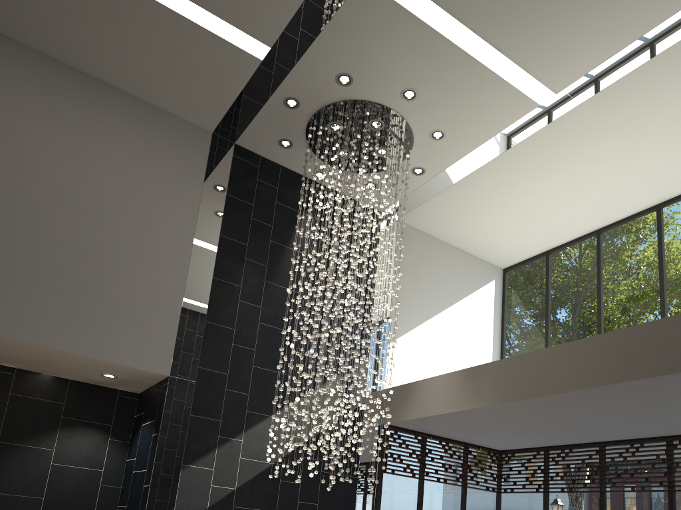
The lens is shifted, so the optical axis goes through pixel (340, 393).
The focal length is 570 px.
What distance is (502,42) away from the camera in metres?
5.42

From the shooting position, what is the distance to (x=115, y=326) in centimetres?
608

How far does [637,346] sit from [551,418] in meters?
1.71

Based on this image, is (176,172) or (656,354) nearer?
(656,354)

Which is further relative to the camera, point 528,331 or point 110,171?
point 528,331

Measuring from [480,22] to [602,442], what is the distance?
5087mm

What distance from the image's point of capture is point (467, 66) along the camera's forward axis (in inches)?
225

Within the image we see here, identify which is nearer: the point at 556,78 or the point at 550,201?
the point at 556,78

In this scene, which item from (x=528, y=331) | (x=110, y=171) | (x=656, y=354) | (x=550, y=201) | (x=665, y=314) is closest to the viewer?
(x=656, y=354)

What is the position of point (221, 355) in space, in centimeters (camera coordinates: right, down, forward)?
(-139, -43, 669)

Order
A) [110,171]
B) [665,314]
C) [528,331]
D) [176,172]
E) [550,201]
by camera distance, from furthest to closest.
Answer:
[528,331], [550,201], [665,314], [176,172], [110,171]

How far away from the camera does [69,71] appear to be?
6224 mm

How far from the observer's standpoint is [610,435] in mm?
7103

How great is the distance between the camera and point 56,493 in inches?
263

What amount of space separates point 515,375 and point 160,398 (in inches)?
153

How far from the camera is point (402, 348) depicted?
824 centimetres

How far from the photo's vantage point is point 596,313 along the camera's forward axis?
317 inches

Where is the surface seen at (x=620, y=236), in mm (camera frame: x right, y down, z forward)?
(3905, -2179, 8008)

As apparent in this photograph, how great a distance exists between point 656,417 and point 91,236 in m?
6.26

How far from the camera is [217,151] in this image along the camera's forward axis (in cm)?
708

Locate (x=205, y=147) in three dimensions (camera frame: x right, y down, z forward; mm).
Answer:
(-1649, -2988, 6988)

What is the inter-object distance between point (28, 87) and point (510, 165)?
216 inches

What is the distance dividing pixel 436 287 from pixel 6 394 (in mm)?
5984
